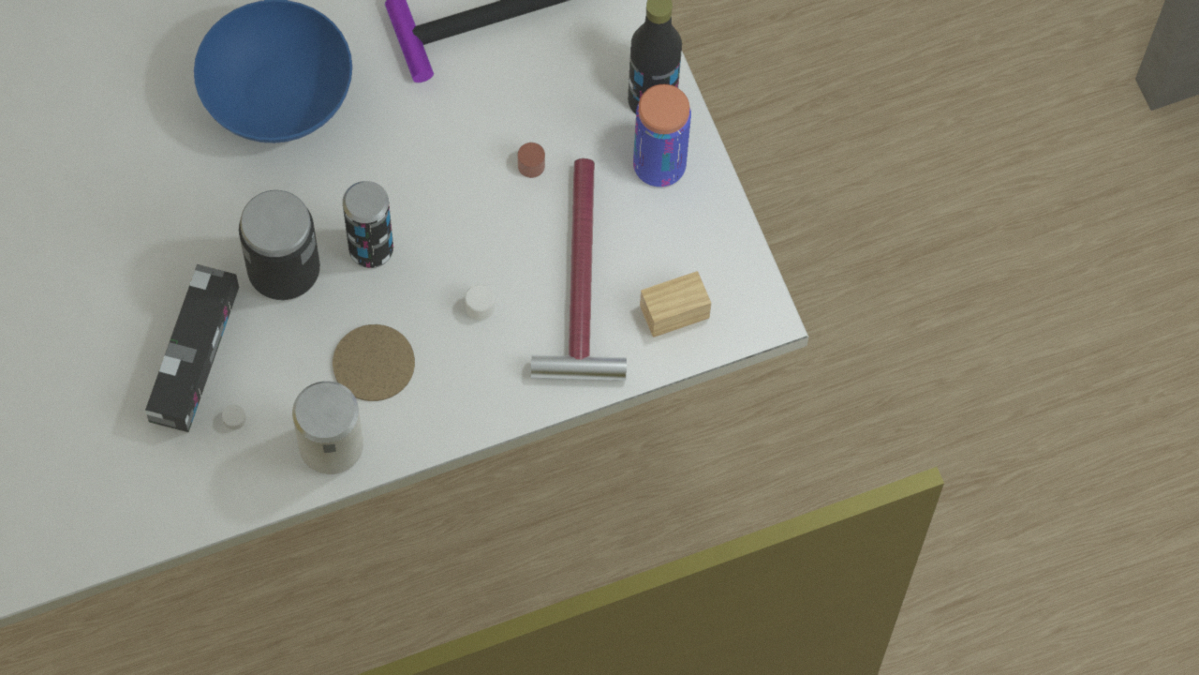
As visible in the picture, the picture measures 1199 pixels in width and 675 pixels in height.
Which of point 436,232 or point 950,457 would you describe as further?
point 950,457

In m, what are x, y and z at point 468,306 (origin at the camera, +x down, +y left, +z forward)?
(-0.036, 0.152, 3.573)

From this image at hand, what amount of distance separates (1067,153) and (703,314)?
1.288 meters

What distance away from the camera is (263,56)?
372.1 cm

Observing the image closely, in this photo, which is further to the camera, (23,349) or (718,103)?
(718,103)

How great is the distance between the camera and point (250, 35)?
3.713 meters

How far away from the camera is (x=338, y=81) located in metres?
3.688

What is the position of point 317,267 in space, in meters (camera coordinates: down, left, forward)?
(-0.081, 0.329, 3.587)

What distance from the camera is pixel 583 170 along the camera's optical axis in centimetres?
364.7

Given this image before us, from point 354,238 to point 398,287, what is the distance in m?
0.095

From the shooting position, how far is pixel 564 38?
3745mm

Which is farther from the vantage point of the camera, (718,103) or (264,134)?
(718,103)

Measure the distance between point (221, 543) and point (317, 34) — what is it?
0.642 meters

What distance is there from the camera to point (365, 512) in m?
4.453

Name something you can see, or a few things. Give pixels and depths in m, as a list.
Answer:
- box (192, 348): 3.535 m
- bowl (273, 70): 3.716 m

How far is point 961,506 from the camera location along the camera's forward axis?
14.672 feet

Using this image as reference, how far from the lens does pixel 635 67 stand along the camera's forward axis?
360.1 centimetres

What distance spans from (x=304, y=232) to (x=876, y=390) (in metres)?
1.301
